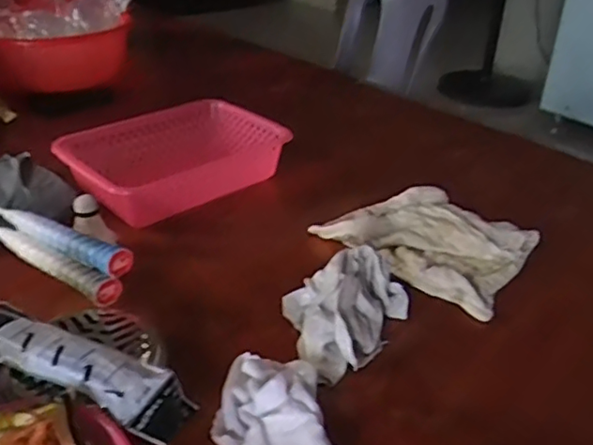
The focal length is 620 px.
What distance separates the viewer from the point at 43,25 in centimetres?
115.5

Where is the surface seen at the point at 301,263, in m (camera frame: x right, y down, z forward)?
(0.006, 0.050, 0.764)

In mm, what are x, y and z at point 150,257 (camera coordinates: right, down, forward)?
(-184, 44, 782)

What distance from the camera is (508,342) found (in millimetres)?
680

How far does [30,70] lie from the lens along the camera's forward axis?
1.175m

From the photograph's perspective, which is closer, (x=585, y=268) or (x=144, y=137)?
(x=585, y=268)

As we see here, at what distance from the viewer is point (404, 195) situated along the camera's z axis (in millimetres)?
879

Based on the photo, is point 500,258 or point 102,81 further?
point 102,81

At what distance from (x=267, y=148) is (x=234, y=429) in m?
0.509

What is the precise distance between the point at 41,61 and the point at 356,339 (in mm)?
891

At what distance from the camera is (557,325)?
3.199 feet

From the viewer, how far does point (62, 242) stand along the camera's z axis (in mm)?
662

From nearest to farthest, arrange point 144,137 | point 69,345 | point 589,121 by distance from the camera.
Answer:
point 69,345, point 144,137, point 589,121

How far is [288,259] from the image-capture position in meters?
0.775

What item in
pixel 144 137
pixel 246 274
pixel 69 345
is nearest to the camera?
pixel 69 345

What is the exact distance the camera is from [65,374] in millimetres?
530

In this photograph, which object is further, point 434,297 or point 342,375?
point 434,297

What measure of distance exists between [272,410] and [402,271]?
0.283 meters

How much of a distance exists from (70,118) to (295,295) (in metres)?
0.688

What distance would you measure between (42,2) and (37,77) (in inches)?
9.76

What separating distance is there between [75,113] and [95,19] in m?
0.200

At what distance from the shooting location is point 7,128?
43.08 inches

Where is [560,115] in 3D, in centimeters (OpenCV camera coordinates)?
(94.8, -38.6, 222.7)
